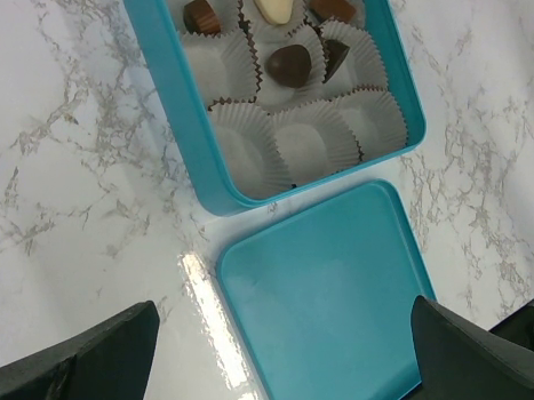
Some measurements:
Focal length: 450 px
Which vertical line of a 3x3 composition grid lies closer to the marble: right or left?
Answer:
left
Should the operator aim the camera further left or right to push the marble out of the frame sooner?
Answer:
right
